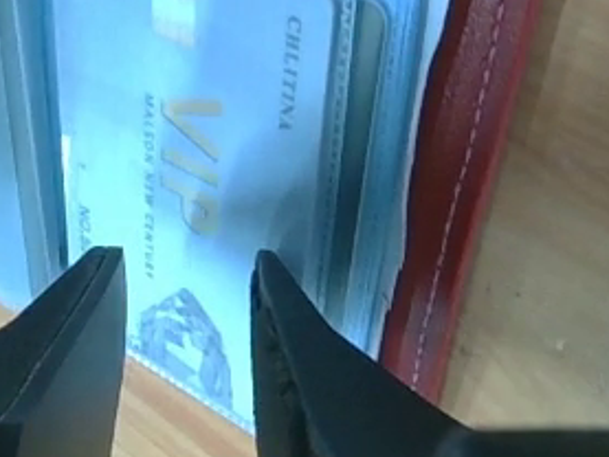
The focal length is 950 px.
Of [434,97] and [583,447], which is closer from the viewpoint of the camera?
[583,447]

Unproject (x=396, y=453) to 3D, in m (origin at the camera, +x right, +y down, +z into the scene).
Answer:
(0.007, 0.017, 0.075)

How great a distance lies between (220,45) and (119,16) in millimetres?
20

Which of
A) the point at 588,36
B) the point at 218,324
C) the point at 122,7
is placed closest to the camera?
the point at 588,36

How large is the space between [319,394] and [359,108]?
0.169ft

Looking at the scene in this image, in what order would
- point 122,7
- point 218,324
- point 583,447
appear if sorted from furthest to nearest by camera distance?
point 218,324 → point 122,7 → point 583,447

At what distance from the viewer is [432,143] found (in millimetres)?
132

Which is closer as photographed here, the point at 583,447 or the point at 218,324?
the point at 583,447

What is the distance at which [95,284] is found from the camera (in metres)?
0.123

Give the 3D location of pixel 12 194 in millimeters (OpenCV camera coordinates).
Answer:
(-58, -7, 183)

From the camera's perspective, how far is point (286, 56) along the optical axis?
13.1 cm

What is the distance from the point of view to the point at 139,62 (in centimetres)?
14.8

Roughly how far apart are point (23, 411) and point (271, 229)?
72 mm

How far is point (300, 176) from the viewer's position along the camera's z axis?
0.140 metres

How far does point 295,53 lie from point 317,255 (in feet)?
0.107

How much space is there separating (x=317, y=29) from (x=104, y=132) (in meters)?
0.051

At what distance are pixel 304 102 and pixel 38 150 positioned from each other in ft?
0.210

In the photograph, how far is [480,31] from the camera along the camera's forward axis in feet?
0.399

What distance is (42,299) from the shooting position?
0.116 metres

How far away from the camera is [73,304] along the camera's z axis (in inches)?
4.49

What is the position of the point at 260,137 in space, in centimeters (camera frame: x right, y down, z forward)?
(-0.7, -1.4, 14.2)

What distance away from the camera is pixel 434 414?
0.086 m

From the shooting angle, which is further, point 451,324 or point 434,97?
point 451,324
